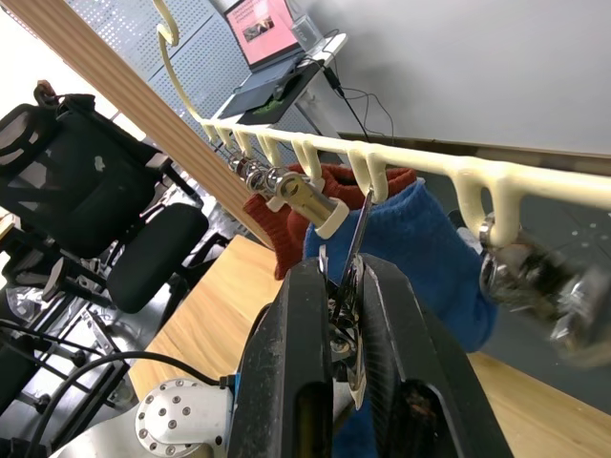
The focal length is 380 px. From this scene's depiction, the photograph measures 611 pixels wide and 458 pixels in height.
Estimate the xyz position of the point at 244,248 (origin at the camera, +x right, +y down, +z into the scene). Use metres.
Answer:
(-0.108, 0.036, 0.658)

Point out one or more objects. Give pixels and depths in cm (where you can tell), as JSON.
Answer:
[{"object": "metal clip", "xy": [355, 239]}, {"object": "laptop", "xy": [259, 23], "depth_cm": 130.0}, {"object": "black office chair", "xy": [87, 191]}]

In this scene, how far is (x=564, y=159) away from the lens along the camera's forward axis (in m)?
1.087

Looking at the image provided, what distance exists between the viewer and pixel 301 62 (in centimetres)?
119.6

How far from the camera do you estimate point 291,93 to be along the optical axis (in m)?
1.089

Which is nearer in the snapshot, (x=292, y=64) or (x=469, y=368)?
(x=469, y=368)

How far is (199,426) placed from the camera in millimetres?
262

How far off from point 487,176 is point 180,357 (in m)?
0.582

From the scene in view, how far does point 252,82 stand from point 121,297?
941 mm

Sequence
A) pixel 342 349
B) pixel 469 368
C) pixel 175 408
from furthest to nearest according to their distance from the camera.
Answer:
1. pixel 175 408
2. pixel 342 349
3. pixel 469 368

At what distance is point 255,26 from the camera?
4.325 ft

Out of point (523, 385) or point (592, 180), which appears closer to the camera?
point (592, 180)

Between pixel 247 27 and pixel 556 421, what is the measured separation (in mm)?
1444

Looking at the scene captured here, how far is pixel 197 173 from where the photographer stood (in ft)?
1.695

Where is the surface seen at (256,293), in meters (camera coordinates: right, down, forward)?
(-0.074, 0.097, 0.556)

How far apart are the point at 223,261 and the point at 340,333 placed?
60.4 centimetres

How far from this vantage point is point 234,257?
0.660m

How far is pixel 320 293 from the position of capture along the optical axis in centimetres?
7.7
